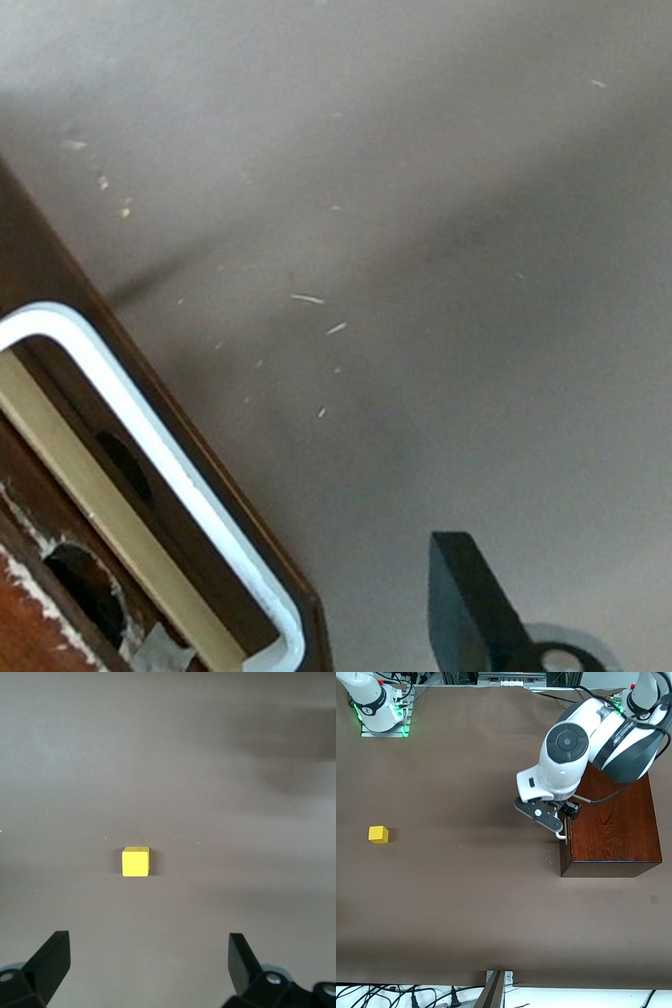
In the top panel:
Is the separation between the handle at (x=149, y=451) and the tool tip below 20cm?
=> yes
